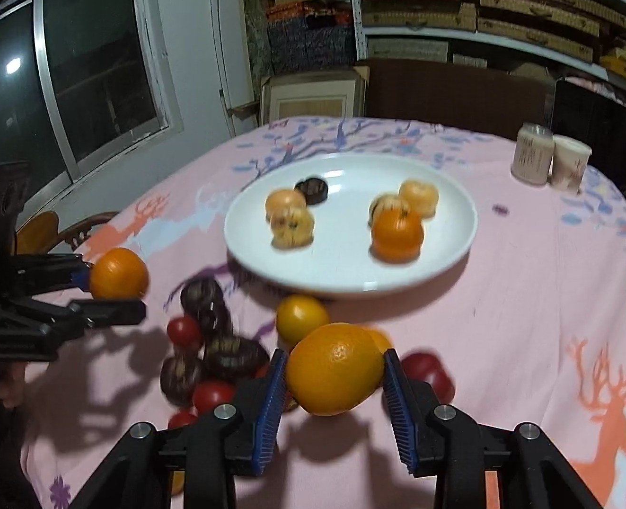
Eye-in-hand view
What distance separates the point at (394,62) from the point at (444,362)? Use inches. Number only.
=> 55.0
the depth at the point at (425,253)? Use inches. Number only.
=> 10.1
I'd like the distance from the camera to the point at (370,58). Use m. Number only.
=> 1.202
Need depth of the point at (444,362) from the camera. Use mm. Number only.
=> 176
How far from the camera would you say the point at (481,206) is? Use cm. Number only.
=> 32.2
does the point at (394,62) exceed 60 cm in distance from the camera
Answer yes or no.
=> Yes
